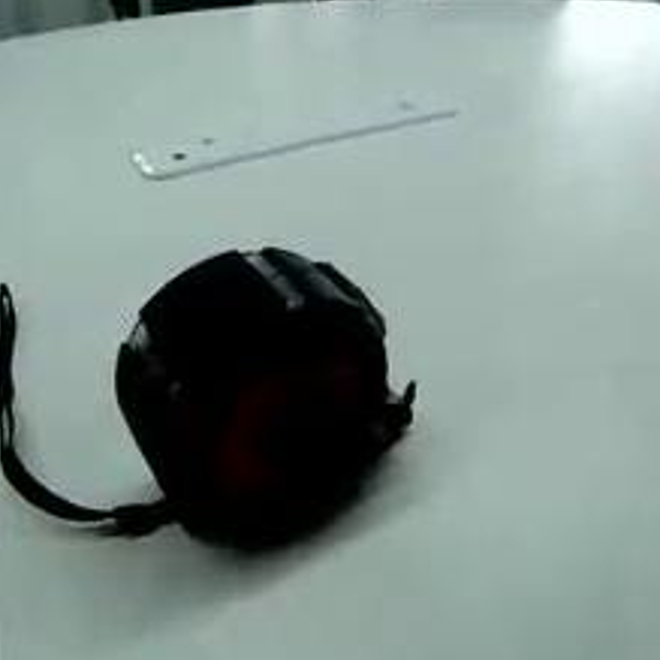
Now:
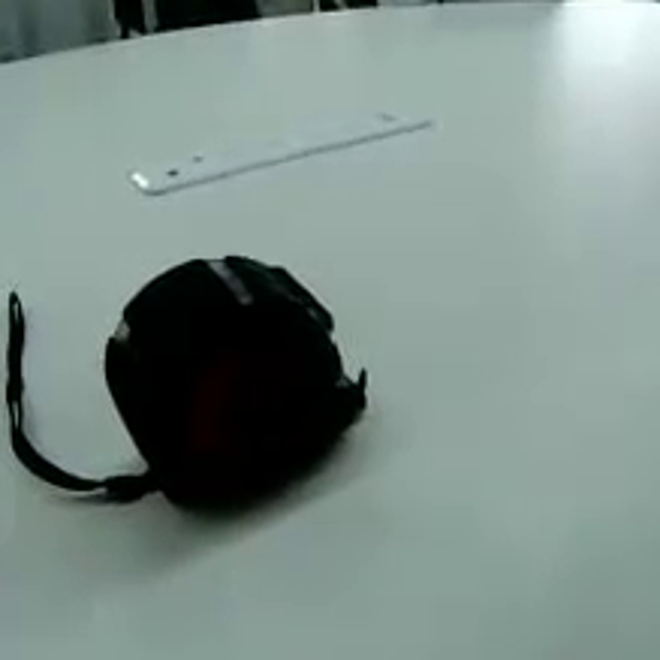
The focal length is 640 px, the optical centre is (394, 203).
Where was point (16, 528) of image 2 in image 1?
[10, 561]
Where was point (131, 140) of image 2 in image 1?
[131, 122]
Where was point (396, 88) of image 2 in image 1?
[409, 78]
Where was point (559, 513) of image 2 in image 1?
[626, 539]
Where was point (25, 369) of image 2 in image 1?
[16, 373]
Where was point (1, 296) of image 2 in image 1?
out of view
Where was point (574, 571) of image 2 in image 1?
[647, 602]
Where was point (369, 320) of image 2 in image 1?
[403, 323]
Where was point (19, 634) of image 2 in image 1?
out of view
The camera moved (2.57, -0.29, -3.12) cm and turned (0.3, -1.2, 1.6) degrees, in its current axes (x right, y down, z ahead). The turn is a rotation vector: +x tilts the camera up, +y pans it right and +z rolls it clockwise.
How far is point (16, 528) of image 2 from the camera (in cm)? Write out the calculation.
Same point in image 1: (10, 561)
Lens distortion: too large to triangulate
Estimated depth ≈ 19.4 cm
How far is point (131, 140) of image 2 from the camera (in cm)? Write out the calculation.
Same point in image 1: (131, 122)
Lens distortion: too large to triangulate
Estimated depth ≈ 55.8 cm
